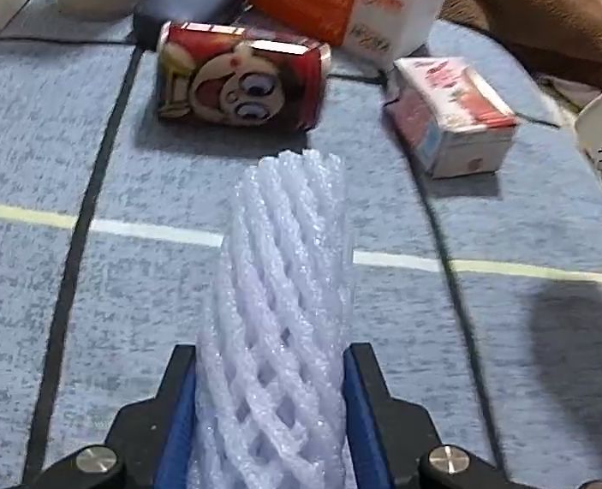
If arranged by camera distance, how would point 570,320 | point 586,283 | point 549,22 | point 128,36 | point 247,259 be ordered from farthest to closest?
point 549,22, point 128,36, point 586,283, point 570,320, point 247,259

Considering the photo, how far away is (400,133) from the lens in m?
0.302

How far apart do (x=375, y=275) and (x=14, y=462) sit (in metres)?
0.157

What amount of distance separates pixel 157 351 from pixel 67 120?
5.51 inches

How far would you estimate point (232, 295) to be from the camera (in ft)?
0.380

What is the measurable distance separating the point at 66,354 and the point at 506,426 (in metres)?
0.165

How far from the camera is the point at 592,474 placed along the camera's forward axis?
0.177 metres

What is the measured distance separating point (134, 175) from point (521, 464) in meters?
0.204

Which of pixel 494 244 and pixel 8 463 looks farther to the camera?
pixel 494 244

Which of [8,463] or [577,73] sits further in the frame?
[577,73]

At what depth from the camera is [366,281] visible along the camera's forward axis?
0.219 metres

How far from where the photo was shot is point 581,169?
0.331m

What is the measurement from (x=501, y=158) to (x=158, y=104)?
0.191 meters

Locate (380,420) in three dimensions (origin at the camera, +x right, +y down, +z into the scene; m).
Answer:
(0.014, 0.031, 0.089)

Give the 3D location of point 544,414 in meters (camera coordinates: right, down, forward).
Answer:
(0.101, 0.070, 0.193)

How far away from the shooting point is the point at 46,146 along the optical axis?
0.229 meters

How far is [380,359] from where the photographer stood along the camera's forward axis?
0.195 m

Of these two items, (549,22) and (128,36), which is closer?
(128,36)

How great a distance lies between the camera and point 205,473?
90mm

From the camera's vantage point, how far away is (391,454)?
80 mm

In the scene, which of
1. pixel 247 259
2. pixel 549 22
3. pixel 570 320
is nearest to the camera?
pixel 247 259

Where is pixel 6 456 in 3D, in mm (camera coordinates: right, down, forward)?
(-90, 67, 135)

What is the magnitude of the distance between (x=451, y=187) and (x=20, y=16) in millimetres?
308
